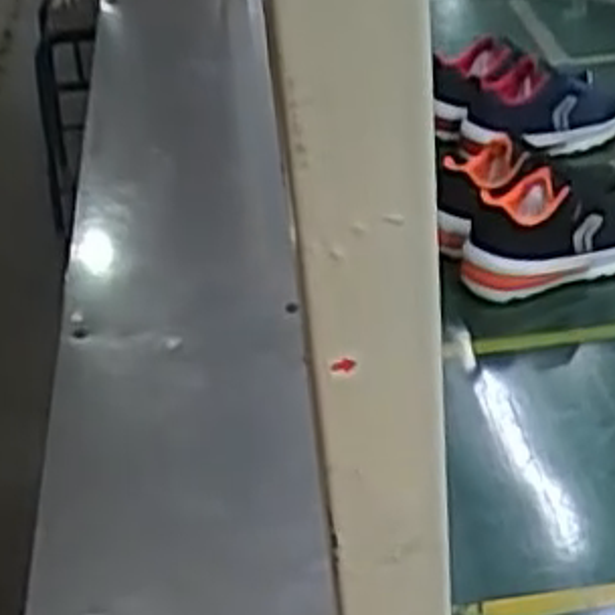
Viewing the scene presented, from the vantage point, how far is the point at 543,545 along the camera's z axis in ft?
3.032

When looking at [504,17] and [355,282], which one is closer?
[355,282]

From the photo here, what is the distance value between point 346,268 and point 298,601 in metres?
0.552

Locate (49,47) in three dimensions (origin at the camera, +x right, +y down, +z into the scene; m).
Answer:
(-0.539, -0.540, 2.704)

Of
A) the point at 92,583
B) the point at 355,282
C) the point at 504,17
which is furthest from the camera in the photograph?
the point at 504,17

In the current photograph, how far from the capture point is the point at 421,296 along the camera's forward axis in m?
0.361

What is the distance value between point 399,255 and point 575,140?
123.0cm

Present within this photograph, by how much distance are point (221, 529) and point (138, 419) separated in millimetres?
193

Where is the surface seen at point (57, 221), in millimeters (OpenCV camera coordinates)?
(-516, -173, 2625)

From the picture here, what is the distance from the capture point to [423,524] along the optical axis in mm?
403

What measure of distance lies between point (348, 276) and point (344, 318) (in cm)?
1.3

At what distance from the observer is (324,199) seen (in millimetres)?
346

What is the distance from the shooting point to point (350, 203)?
1.145 feet

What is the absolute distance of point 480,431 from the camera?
104.5 cm

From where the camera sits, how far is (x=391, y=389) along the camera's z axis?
0.377m

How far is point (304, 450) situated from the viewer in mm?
1009

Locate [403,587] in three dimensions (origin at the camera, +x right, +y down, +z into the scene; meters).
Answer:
(0.033, 0.098, 0.418)

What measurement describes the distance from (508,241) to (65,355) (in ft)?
1.462

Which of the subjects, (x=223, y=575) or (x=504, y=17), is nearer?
(x=223, y=575)

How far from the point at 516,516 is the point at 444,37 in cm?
129.8

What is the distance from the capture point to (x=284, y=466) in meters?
1.015

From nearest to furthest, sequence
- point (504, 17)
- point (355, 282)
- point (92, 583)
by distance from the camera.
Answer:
1. point (355, 282)
2. point (92, 583)
3. point (504, 17)
